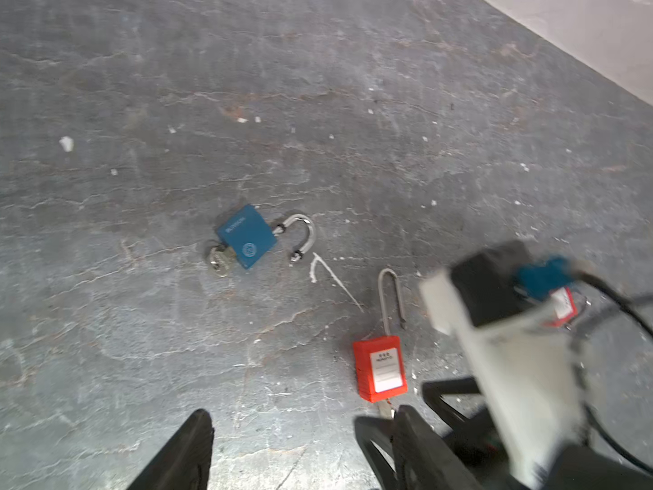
Wedging a spacer between the blue padlock at (248,237) and the red padlock at (380,373), should it be placed just left or right of the red padlock at (380,373) in the image?

Left

Cutting the photo along a vertical line between the red padlock at (380,373) and the blue padlock at (248,237), which half, right or left, would the red padlock at (380,373) end up in?

Right

